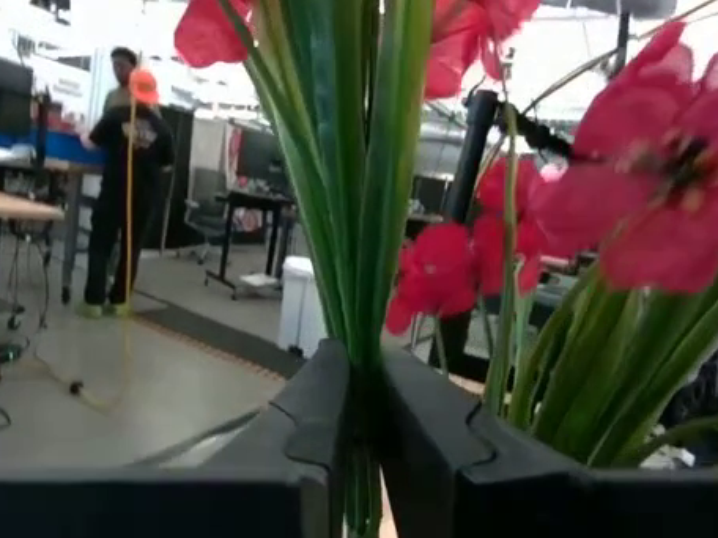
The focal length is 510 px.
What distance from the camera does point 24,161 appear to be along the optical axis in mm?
2535

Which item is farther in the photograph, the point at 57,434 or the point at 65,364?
the point at 65,364

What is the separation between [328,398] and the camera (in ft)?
0.25

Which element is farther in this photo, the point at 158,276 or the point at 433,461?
the point at 158,276

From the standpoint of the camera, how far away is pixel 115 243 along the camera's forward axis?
3137mm

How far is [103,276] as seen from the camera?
10.514ft

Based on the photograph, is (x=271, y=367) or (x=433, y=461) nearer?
(x=433, y=461)

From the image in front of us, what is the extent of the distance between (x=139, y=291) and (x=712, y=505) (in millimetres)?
4475

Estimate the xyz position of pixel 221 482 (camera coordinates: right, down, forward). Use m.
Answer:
(-0.010, 0.015, 0.034)

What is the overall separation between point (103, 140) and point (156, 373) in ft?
4.76

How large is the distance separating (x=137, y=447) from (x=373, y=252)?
2187 mm

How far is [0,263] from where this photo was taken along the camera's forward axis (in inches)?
123.95

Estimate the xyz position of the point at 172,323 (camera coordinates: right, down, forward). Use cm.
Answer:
(-133.2, 38.7, 352.6)

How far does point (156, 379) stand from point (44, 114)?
5.290ft

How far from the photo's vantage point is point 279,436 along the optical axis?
6.5cm

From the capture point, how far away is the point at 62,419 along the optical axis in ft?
6.68

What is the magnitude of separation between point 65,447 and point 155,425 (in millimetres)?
381

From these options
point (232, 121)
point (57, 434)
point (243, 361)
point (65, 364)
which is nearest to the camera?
point (57, 434)

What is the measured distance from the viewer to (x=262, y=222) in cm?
521.5

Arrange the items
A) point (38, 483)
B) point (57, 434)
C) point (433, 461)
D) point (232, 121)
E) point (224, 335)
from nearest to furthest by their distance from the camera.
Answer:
point (38, 483), point (433, 461), point (57, 434), point (224, 335), point (232, 121)

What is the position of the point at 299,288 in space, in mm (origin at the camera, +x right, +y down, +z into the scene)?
(-401, 132, 3387)

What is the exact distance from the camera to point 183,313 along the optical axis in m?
3.78

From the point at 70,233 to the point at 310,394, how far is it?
385.8 cm
